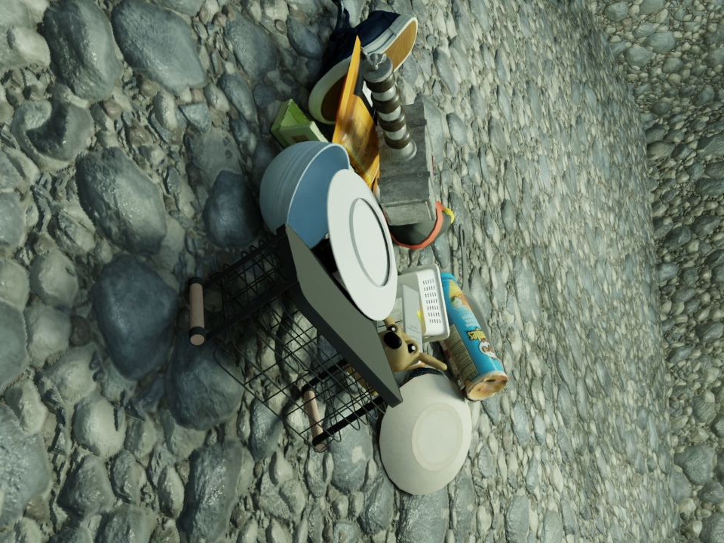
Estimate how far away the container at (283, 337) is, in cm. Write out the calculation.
Endpoints: (223, 268), (359, 424)
True span ≈ 24.1 cm
Span in the image = √((359 − 223)² + (424 − 268)²) = 207 px
Focal length ≈ 690 px
Depth = focal length × true span / span in the image = 690 × 24.1 / 207 = 80.3 cm
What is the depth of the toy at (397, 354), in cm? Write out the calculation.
Endpoints: (385, 318), (446, 370)
True span ≈ 11.4 cm
Span in the image = √((446 − 385)² + (370 − 318)²) = 80 px
Depth = focal length × true span / span in the image = 690 × 11.4 / 80 = 98.3 cm
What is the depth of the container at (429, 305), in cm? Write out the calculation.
Endpoints: (417, 266), (430, 342)
True span ≈ 12.6 cm
Span in the image = √((430 − 417)² + (342 − 266)²) = 77 px
Depth = focal length × true span / span in the image = 690 × 12.6 / 77 = 112.9 cm
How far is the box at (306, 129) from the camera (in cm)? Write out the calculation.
Endpoints: (276, 116), (377, 179)
True span ≈ 17.6 cm
Span in the image = √((377 − 276)² + (179 − 116)²) = 119 px
Depth = focal length × true span / span in the image = 690 × 17.6 / 119 = 102.1 cm
